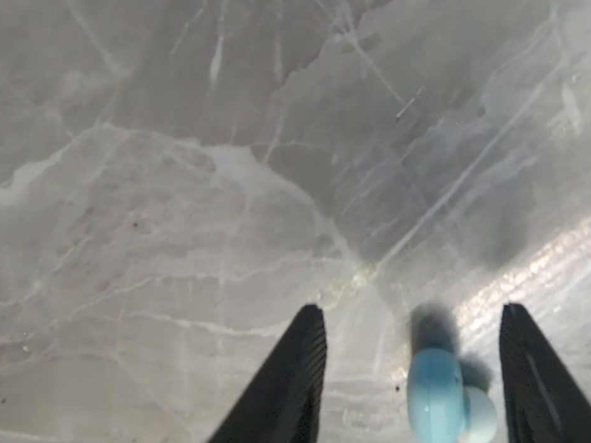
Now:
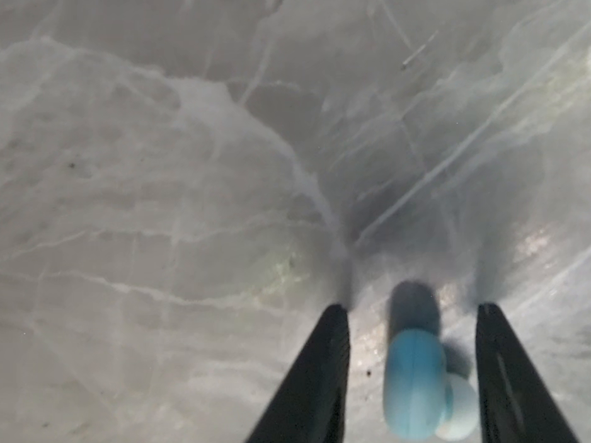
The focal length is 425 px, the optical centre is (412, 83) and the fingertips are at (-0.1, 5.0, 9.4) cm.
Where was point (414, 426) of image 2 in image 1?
[436, 436]
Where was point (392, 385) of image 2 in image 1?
[414, 399]
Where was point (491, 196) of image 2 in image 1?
[489, 226]
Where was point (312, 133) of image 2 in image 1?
[326, 182]
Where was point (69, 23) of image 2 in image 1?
[123, 110]
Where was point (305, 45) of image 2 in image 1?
[312, 109]
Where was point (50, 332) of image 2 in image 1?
[130, 362]
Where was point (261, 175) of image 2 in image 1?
[286, 221]
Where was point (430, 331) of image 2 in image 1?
[446, 349]
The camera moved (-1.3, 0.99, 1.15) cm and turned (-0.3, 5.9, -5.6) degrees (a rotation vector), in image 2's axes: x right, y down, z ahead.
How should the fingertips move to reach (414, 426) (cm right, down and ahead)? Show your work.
In image 1: (436, 436)
Lens distortion: small
Without the rotation = (436, 436) rotated by (0.3, -5.9, 5.6) degrees = (358, 432)
Parallax in x = 358 − 414 = -56 px
Pixels from centre = 358 − 412 = -54 px
Depth = (focal length × move right − pixels from centre × move ahead) / parallax = (425 × (-1.3) − (-54) × 1.15) / (-56) = (-552.5 − (-62.1)) / (-56) = -490.4 / (-56) = 8.8 cm
Right of the camera ≈ 0.0 cm
Down from the camera ≈ 6.7 cm
From the fingertips = (right, down, depth) − fingertips = (0.0, 6.7, 8.8) − (-0.1, 5.0, 9.4) = (0.1, 1.7, -0.6) cm
If I closed now, would that point be between the fingertips? maybe
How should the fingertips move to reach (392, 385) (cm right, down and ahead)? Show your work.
In image 1: (414, 399)
Lens distortion: small
Without the rotation = (414, 399) rotated by (0.3, -5.9, 5.6) degrees = (339, 395)
Parallax in x = 339 − 392 = -53 px
Pixels from centre = 339 − 412 = -73 px
Depth = (focal length × move right − pixels from centre × move ahead) / parallax = (425 × (-1.3) − (-73) × 1.15) / (-53) = (-552.5 − (-83.95)) / (-53) = -468.55 / (-53) = 8.8 cm
Right of the camera ≈ -0.4 cm
Down from the camera ≈ 5.9 cm
From the fingertips = (right, down, depth) − fingertips = (-0.4, 5.9, 8.8) − (-0.1, 5.0, 9.4) = (-0.3, 0.9, -0.6) cm
If I closed now, would that point be between the fingertips? yes
